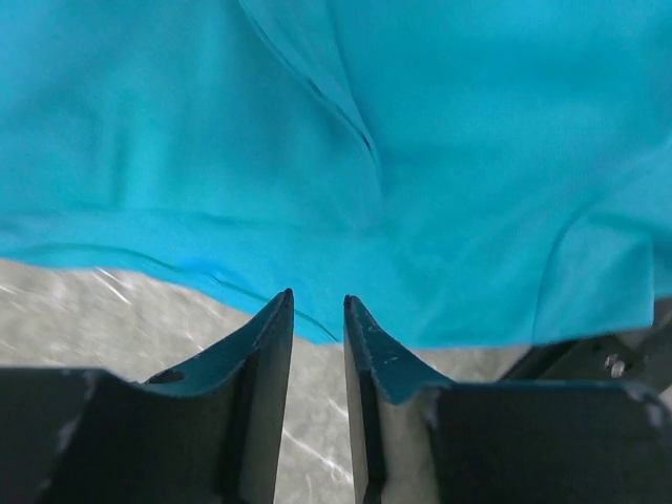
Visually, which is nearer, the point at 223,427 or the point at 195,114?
the point at 223,427

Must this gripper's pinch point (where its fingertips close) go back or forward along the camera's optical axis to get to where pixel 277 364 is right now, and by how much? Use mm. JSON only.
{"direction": "back", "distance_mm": 33}

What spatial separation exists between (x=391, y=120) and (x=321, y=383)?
0.18 metres

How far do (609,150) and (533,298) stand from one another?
9.2 centimetres

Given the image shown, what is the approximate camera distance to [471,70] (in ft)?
0.62

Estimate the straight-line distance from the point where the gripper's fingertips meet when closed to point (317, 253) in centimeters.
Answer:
8.1

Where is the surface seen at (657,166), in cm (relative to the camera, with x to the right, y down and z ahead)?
(16.6, -4.5, 20.8)

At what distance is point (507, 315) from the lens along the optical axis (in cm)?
25.4

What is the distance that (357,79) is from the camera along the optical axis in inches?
7.40

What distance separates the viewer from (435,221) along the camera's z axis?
0.738ft

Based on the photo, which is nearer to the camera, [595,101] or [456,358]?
[595,101]

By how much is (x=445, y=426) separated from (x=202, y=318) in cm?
23.2

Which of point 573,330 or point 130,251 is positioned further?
point 573,330

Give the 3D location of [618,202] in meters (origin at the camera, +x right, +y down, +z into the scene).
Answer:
(0.157, -0.029, 0.225)

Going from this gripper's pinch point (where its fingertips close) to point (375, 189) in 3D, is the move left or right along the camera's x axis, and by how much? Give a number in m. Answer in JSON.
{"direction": "right", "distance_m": 0.027}

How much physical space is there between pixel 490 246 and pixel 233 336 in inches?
7.11

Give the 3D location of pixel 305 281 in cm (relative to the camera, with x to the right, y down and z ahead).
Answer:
(-1.7, 1.6, 23.6)

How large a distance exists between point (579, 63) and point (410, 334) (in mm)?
169

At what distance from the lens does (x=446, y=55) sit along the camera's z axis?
186 mm

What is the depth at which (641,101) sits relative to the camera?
0.19m

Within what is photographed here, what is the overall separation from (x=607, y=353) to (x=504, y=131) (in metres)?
0.19

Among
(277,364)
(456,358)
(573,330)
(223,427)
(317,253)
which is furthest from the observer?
(456,358)

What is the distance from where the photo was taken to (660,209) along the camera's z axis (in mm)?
228

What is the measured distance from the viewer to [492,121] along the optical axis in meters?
0.20

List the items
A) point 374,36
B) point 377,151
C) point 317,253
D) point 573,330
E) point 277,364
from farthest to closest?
point 573,330 > point 317,253 > point 377,151 > point 374,36 > point 277,364

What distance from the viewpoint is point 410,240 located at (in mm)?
230

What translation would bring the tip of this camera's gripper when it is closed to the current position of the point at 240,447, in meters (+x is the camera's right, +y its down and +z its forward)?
(-0.011, 0.017, -0.075)
